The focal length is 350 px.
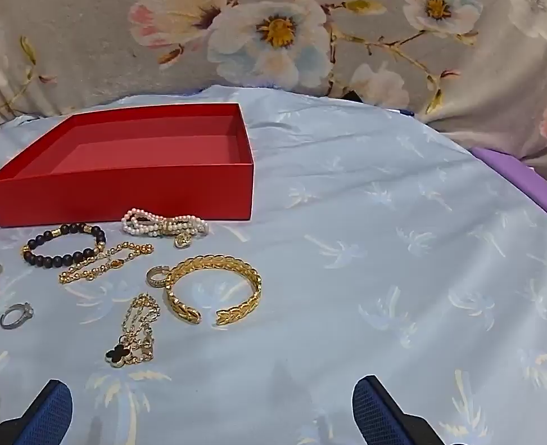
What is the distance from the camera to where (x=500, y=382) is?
164mm

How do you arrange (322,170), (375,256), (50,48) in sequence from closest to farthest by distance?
(375,256) < (322,170) < (50,48)

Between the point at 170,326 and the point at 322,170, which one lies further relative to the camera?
the point at 322,170

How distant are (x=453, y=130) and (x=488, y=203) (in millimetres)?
292

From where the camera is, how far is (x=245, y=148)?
0.323 metres

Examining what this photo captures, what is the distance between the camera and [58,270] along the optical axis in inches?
8.40

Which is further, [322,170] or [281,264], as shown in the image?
[322,170]

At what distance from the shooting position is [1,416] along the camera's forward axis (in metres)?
0.112

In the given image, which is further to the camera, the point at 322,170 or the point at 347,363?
the point at 322,170

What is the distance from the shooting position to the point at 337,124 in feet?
1.725

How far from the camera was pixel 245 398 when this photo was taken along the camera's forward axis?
0.148 m

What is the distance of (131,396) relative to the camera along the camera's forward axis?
0.140 m

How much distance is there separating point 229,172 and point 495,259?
0.257m

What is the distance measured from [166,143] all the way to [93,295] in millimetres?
300

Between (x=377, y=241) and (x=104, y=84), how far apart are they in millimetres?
593

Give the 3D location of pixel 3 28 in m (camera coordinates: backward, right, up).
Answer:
(-0.463, -0.499, 0.431)

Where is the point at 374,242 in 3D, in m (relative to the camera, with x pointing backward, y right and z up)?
(-0.282, 0.084, -0.014)

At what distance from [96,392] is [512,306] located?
29.8cm

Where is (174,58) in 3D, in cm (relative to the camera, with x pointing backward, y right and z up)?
(-58.7, -16.9, 31.6)

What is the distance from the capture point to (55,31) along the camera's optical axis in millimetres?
500

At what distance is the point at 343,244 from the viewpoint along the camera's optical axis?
27.4cm

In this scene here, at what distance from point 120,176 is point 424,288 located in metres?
0.246

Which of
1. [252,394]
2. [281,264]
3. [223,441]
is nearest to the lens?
[223,441]
